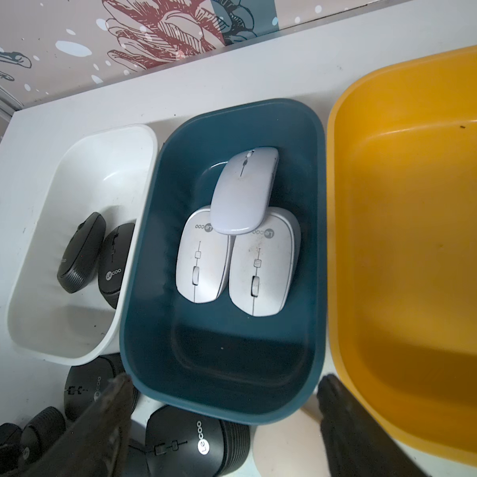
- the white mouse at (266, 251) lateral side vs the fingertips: right
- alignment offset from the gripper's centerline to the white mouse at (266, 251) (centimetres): 3.4 to the right; 2.9 down
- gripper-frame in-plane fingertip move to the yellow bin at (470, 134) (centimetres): 21.2 to the right; 5.7 up
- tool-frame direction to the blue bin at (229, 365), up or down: down
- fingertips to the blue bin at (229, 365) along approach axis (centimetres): 10.7
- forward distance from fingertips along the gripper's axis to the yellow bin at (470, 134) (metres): 0.184
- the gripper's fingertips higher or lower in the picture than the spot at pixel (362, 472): higher
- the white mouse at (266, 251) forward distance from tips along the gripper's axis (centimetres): 14.5
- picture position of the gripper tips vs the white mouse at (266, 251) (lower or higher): lower
